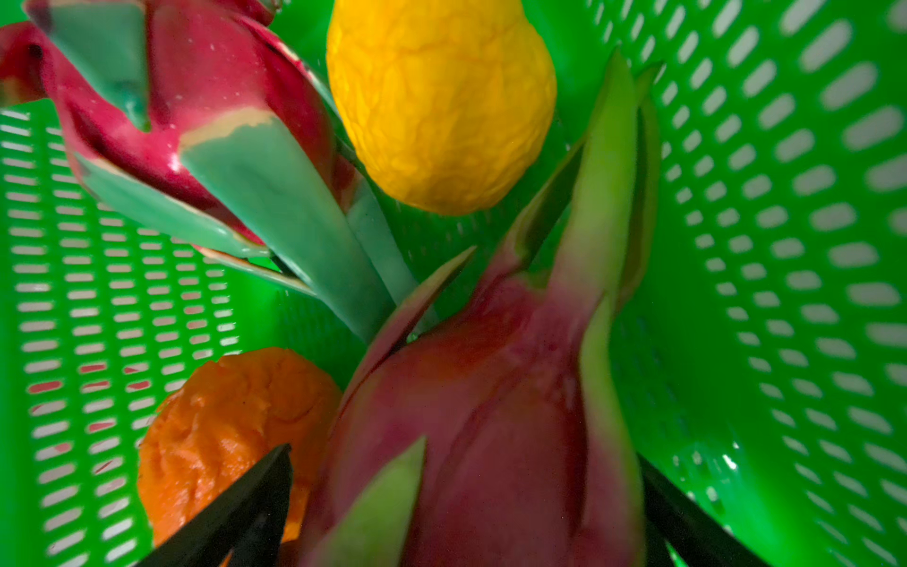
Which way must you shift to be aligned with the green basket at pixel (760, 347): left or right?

right

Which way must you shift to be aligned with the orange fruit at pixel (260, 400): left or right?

left

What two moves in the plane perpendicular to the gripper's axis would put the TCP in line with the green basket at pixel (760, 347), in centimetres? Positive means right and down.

[8.6, -3.2]

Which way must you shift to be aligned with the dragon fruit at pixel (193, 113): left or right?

left

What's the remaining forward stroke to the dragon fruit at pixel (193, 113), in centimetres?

4.4

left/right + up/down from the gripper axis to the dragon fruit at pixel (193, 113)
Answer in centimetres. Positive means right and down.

[-7.5, -8.6]

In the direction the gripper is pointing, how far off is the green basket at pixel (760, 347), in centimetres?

0.8

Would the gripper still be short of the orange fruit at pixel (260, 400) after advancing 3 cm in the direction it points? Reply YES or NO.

NO

